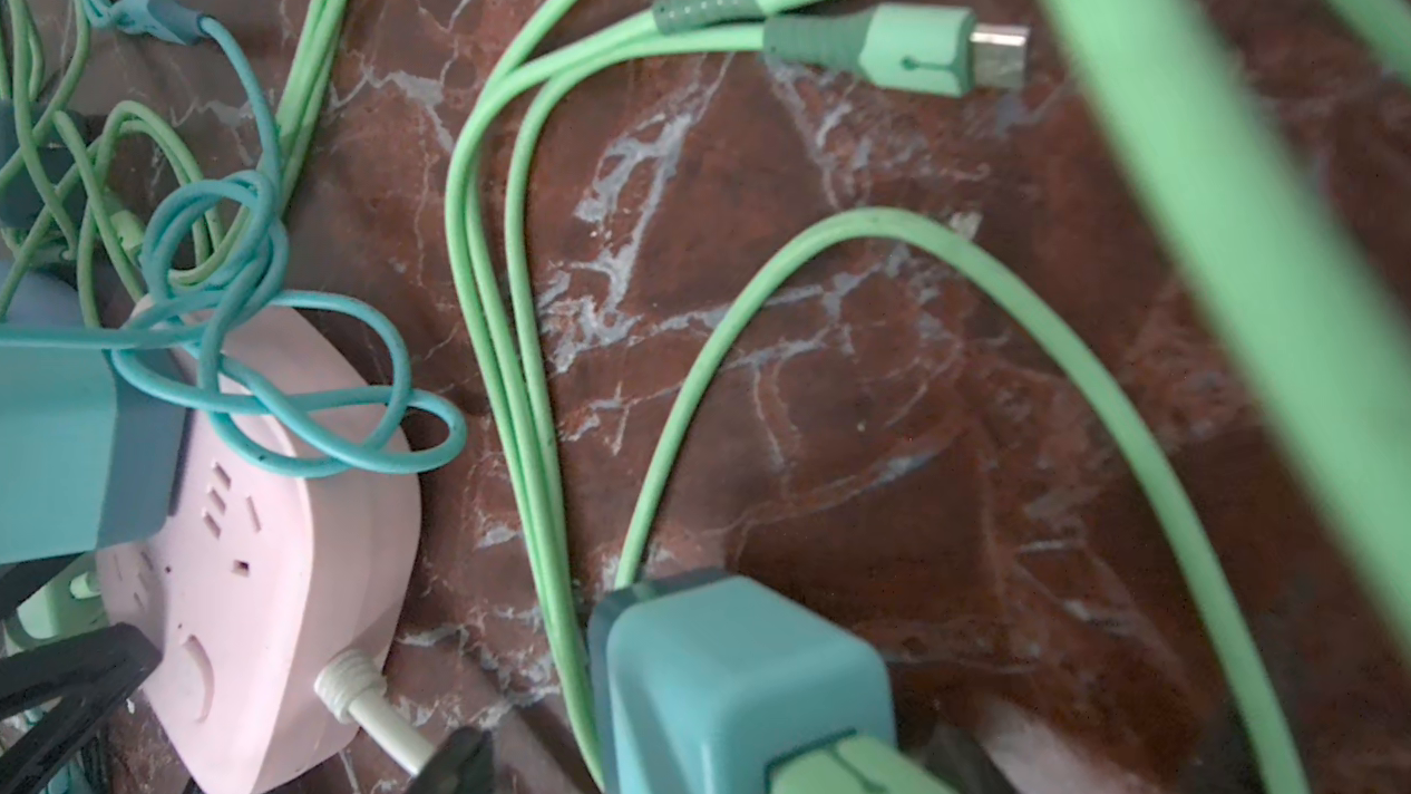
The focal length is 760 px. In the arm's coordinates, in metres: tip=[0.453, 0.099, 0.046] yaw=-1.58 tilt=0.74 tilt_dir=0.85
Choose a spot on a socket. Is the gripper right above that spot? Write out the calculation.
Socket: at (281, 586)
Spot straight below the gripper: (689, 761)
Offset right in the image ≈ -0.105 m
Offset up in the image ≈ 0.000 m
Image right, in the arm's axes = (cos(yaw), sin(yaw)) = (cos(-1.58), sin(-1.58)) = (-0.009, -1.000)
Image up, in the arm's axes = (-sin(yaw), cos(yaw)) = (1.000, -0.009)
Move = offset right × image right + offset up × image up = -0.105 × (-0.009, -1.000) + 0.000 × (1.000, -0.009) = (0.001, 0.105) m
Target = tip + move = (0.453, 0.099) + (0.001, 0.105) = (0.454, 0.204) m
Length of the move = √(0.001² + 0.105²) = 0.105 m
Lined up (within 0.02 m)? 0.105 ≥ 0.02, so no
